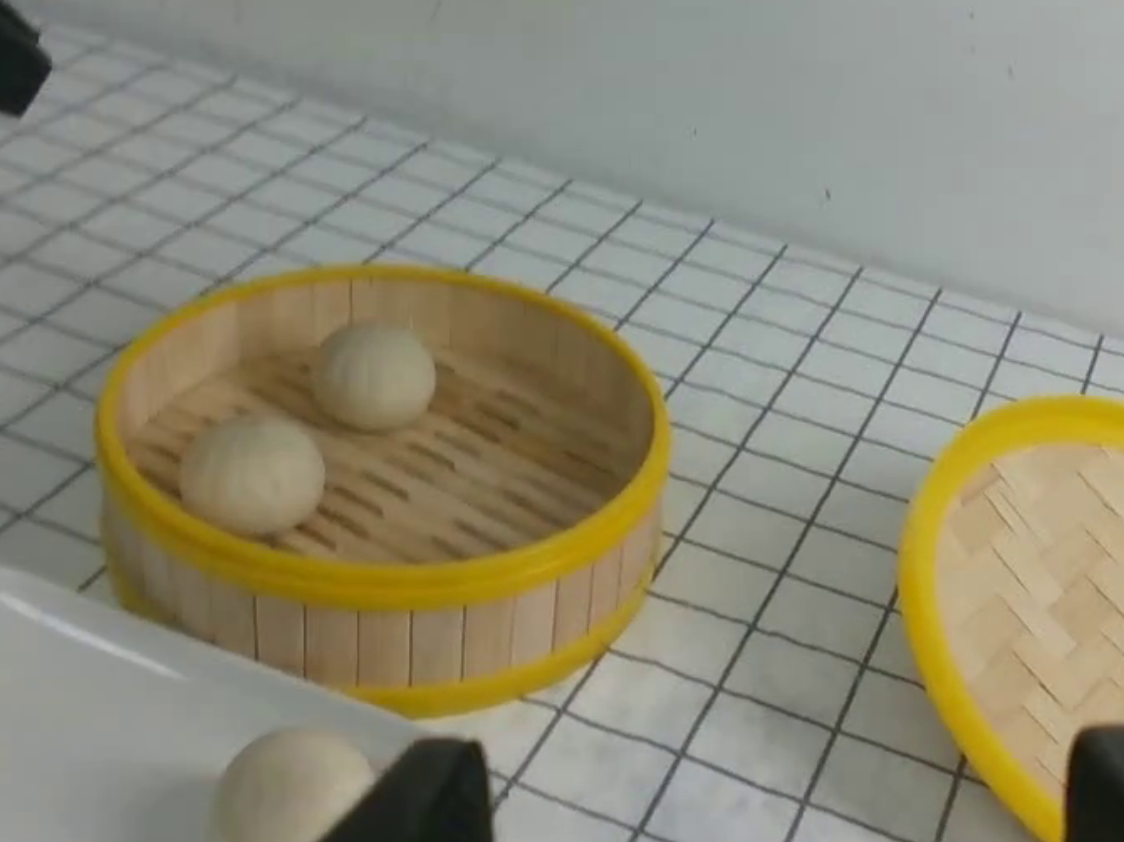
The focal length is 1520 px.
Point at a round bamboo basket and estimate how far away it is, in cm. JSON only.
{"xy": [455, 584], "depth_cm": 52.8}
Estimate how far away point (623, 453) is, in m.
0.639
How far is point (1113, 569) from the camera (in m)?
0.603
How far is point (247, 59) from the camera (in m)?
1.002
